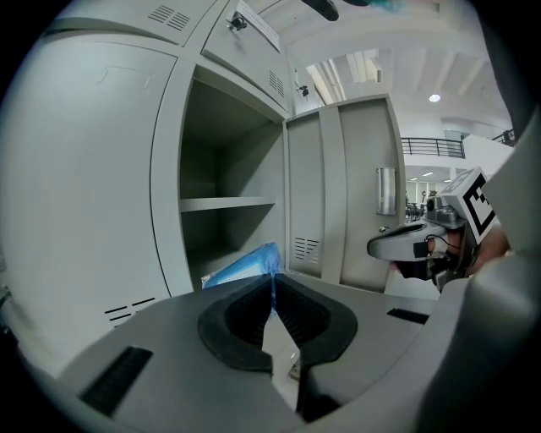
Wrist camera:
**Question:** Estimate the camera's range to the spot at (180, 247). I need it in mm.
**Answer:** 134 mm.

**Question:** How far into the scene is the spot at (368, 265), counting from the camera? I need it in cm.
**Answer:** 20.2 cm.

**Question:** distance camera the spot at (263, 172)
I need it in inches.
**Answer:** 15.3 in.

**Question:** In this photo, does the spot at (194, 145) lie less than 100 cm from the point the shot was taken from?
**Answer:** Yes.

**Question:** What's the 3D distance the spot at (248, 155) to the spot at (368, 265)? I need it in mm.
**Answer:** 466 mm.

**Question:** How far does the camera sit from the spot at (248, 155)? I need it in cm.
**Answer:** 42.3 cm.

